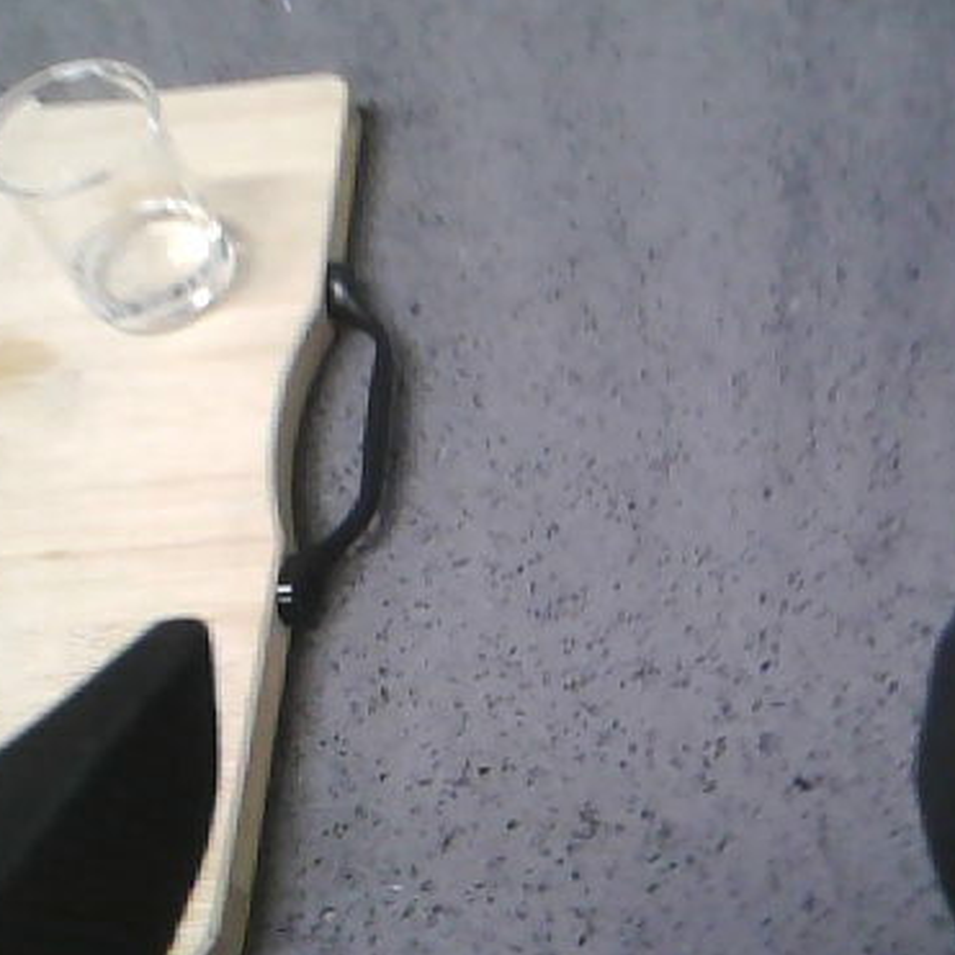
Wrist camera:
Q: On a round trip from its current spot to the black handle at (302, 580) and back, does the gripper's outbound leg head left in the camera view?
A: yes
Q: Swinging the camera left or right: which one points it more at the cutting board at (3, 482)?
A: left
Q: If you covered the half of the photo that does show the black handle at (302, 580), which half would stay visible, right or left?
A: right
